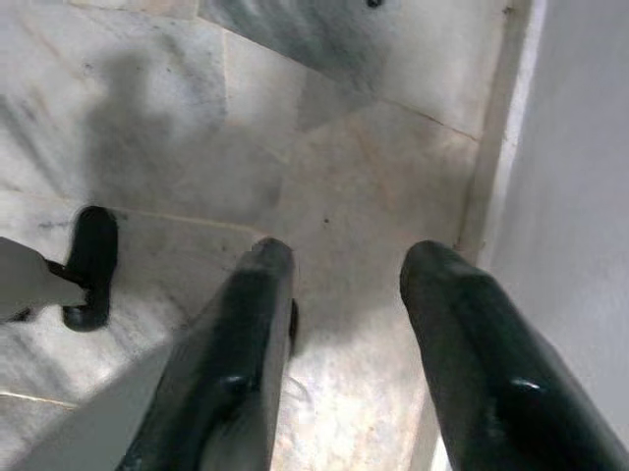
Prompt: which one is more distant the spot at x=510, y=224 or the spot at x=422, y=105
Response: the spot at x=422, y=105

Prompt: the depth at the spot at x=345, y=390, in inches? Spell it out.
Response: twenty-five inches

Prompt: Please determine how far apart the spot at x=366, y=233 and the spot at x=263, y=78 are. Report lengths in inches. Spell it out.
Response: twelve inches

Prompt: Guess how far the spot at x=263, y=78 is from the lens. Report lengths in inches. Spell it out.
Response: twenty-six inches

